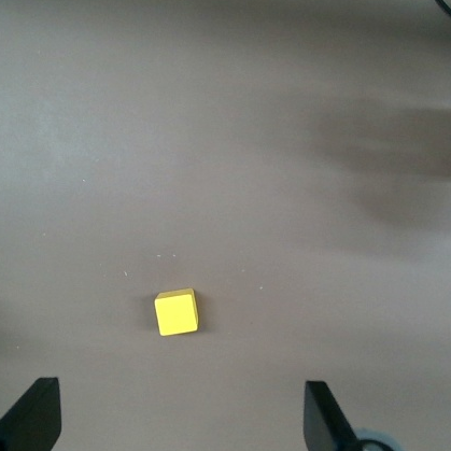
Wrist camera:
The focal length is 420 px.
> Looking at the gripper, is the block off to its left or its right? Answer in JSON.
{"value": "left"}
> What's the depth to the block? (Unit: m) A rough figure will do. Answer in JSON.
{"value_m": 0.55}
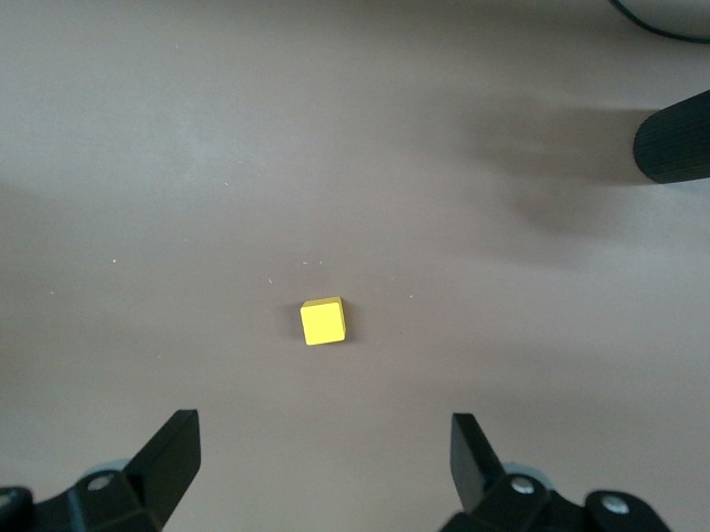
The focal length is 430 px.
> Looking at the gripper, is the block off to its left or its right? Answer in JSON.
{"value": "left"}
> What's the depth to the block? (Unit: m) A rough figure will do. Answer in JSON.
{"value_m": 0.54}
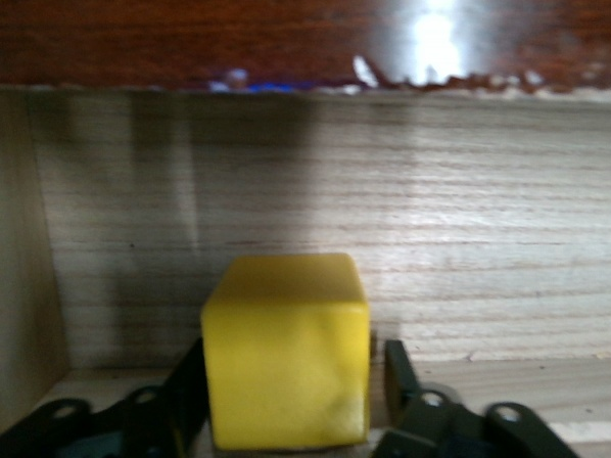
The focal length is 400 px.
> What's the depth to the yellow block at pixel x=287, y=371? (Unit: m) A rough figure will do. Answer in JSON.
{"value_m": 0.12}
